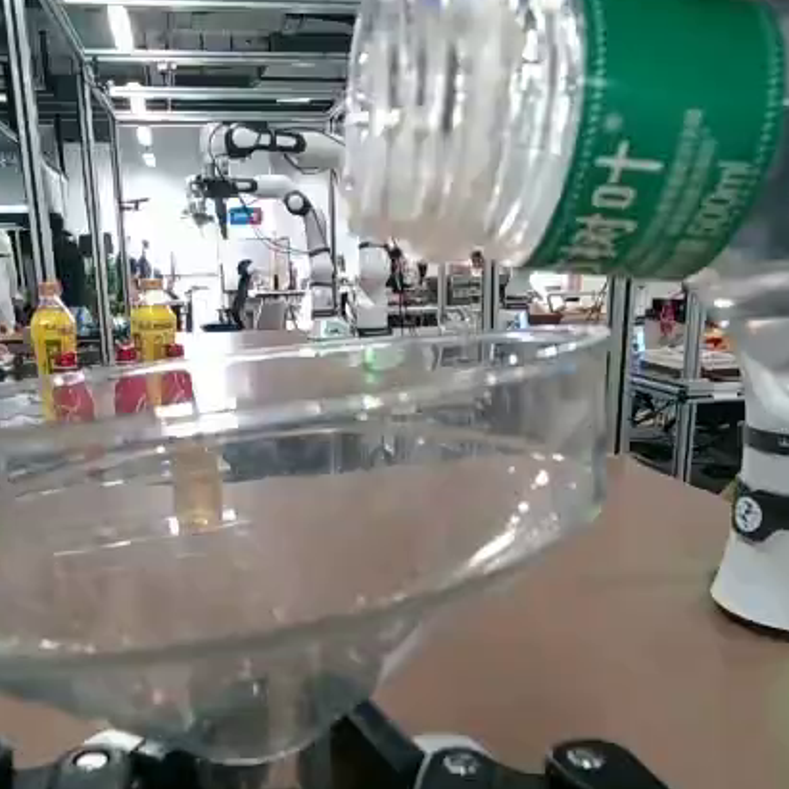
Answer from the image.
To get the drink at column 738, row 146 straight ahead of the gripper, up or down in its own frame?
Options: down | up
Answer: up
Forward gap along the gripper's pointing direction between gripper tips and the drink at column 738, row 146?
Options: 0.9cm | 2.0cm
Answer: 0.9cm
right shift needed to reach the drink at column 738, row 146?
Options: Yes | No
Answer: Yes
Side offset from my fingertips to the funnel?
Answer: 0.9cm left
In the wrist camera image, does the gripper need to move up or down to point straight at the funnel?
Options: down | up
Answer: up
